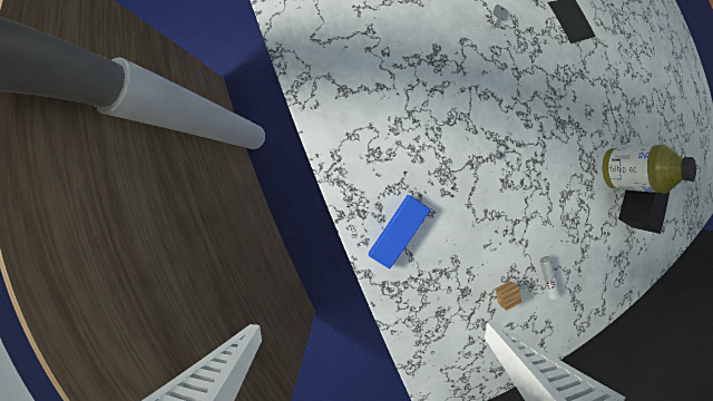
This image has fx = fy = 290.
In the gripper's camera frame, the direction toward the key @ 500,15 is up.
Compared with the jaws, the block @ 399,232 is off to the right.
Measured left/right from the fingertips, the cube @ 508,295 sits 187 mm to the right.
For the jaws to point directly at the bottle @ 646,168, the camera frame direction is up.
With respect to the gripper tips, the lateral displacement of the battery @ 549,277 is 260 mm to the right.
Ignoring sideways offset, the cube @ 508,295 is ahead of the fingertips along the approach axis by 201 mm.
